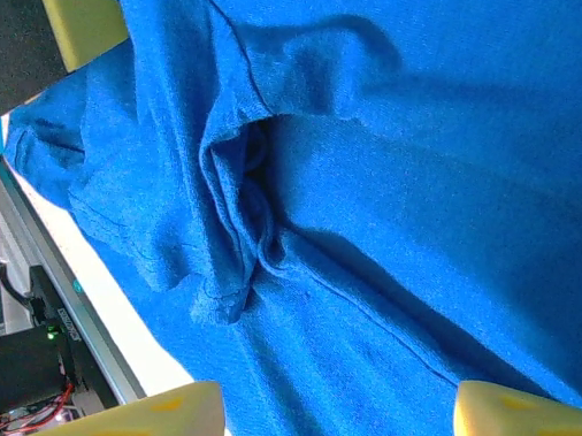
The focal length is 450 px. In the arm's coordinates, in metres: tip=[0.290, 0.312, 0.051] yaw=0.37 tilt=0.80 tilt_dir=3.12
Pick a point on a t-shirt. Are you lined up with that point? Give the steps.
T-shirt: at (422, 185)
Spot straight below the gripper: (431, 349)
Gap right in the picture ≈ -0.003 m
Gap up in the picture ≈ 0.042 m
Picture right, in the arm's axes = (cos(yaw), sin(yaw)) = (cos(0.37), sin(0.37)) = (0.932, 0.362)
Picture up, in the arm's axes = (-sin(yaw), cos(yaw)) = (-0.362, 0.932)
Move = gap right × picture right + gap up × picture up = -0.003 × (0.932, 0.362) + 0.042 × (-0.362, 0.932) = (-0.018, 0.038) m
Target = tip + move = (0.290, 0.312) + (-0.018, 0.038) = (0.272, 0.350) m
Distance to move = √((-0.018)² + 0.038²) = 0.042 m
Lined up (within 0.02 m)? 0.042 ≥ 0.02, so no
